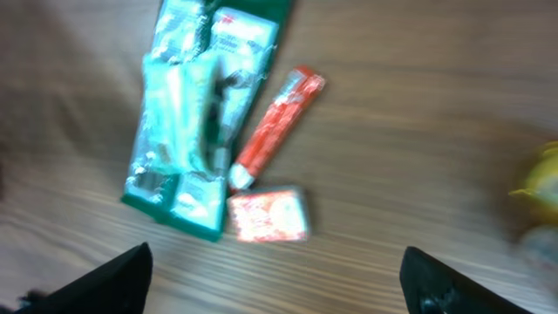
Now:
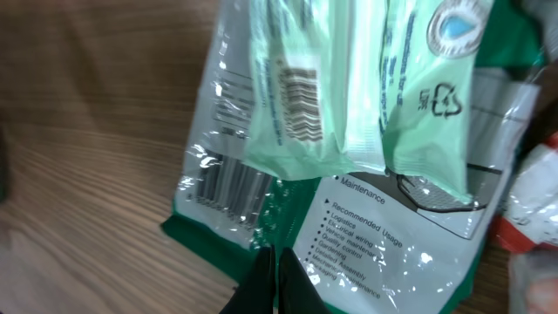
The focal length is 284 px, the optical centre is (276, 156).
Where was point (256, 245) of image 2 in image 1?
[160, 201]
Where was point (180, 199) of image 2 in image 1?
[129, 186]
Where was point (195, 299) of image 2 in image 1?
[137, 238]
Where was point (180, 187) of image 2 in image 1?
[128, 181]
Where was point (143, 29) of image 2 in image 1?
[107, 110]
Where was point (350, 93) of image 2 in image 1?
[178, 150]
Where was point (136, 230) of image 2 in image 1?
[103, 208]
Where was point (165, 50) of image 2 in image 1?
[118, 121]
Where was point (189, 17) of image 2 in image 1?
[130, 109]
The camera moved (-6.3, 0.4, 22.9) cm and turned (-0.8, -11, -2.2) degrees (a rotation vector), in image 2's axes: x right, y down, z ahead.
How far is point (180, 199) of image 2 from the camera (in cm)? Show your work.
Same point in image 1: (129, 186)
Lens distortion: small
Without the rotation = (129, 186) rotated by (0.8, 11, 2.2) degrees = (192, 176)
Parallax in y = 176 - 199 = -23 px
Pixels from centre = 176 - 156 = 20 px
Depth = (focal length · move down - pixels from centre · move ahead) / parallax = (284 · 0.4 - 20 · 22.9) / (-23) = (113.6 - 458) / (-23) = -344.4 / (-23) = 15.0 cm
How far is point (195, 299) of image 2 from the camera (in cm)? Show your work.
Same point in image 1: (137, 238)
Lens distortion: small
Without the rotation = (137, 238) rotated by (0.8, 11, 2.2) degrees = (197, 224)
Parallax in y = 224 - 299 = -75 px
Pixels from centre = 224 - 156 = 68 px
Depth = (focal length · move down - pixels from centre · move ahead) / parallax = (284 · 0.4 - 68 · 22.9) / (-75) = (113.6 - 1557.2) / (-75) = -1443.6 / (-75) = 19.2 cm
